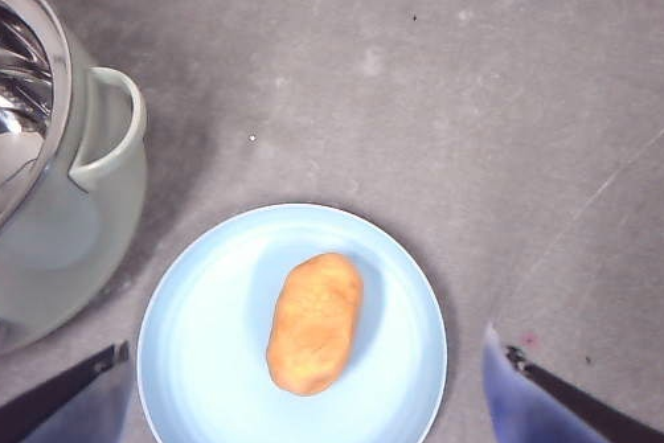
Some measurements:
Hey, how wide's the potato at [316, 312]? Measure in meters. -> 0.050 meters
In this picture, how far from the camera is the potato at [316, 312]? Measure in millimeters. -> It's roughly 355 millimeters from the lens.
